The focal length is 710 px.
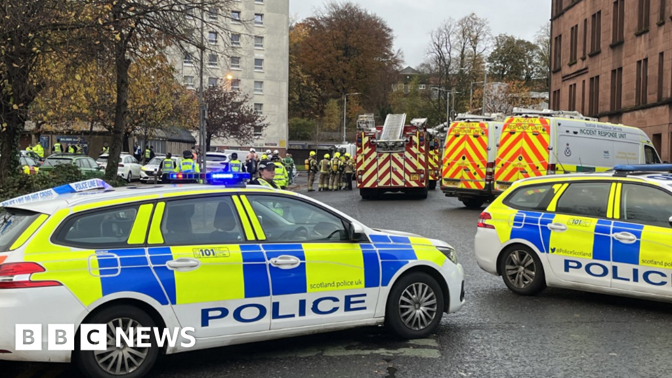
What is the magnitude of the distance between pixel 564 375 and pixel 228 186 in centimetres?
297

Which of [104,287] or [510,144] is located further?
[510,144]

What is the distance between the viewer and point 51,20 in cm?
1325

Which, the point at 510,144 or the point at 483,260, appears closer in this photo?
the point at 483,260

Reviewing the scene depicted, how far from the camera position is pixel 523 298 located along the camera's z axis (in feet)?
26.6

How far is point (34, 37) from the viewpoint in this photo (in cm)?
1308

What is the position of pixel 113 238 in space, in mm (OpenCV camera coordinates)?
(-1598, 355, 5125)

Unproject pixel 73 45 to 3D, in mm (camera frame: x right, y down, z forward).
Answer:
(-4981, -2724, 13578)

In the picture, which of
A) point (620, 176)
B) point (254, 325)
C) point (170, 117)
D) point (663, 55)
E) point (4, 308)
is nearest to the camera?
point (4, 308)

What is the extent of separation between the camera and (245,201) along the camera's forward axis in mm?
5730

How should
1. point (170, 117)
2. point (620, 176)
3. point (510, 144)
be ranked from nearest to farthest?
1. point (620, 176)
2. point (510, 144)
3. point (170, 117)

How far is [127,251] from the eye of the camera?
509 centimetres

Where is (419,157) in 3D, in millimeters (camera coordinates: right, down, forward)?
(2863, -1089, 24453)

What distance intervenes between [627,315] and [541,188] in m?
1.80

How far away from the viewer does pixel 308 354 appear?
19.2 feet

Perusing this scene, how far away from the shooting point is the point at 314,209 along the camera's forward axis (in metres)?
6.06

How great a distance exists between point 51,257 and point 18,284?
27 cm

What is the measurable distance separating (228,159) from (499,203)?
26.9m

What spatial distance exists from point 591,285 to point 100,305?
508 cm

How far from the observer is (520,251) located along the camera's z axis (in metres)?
8.22

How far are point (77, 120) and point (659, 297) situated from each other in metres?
34.2

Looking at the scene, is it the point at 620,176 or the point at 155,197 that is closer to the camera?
the point at 155,197

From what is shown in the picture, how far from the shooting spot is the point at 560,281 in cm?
785
